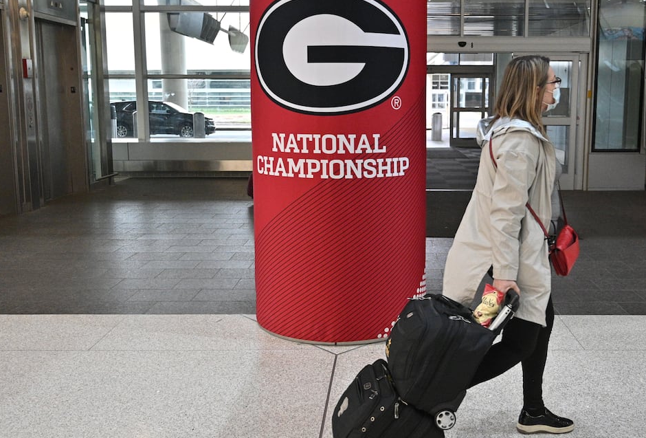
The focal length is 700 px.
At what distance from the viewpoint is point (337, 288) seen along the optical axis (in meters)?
4.16

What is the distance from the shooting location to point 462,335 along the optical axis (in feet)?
8.10

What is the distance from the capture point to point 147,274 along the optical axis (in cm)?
626

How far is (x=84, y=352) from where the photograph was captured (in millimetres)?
4302

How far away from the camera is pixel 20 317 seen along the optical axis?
16.5 feet

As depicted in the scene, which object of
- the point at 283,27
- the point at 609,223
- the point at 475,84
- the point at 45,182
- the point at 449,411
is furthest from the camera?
the point at 475,84

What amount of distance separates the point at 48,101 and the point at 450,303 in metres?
9.73

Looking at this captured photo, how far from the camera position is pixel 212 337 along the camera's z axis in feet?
14.8

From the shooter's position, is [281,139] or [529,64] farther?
[281,139]

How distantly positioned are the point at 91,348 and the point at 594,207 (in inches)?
287

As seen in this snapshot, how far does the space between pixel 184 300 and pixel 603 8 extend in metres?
8.71

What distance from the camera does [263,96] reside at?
13.8 ft

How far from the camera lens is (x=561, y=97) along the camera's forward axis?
11178 mm

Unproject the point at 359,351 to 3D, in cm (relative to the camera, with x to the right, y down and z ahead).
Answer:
(22, 79, 417)

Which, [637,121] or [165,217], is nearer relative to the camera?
[165,217]

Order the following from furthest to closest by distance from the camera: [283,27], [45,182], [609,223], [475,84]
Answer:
[475,84], [45,182], [609,223], [283,27]

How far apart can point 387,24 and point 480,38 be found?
24.8 feet

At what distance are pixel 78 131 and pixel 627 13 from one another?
9009 mm

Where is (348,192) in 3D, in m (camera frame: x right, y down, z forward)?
(0.15, -0.16, 4.03)

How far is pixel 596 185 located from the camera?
36.4 ft

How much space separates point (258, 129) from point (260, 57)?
1.47 feet

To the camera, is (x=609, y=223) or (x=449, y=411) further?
(x=609, y=223)

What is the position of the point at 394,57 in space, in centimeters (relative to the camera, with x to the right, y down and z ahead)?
(41, -93, 397)
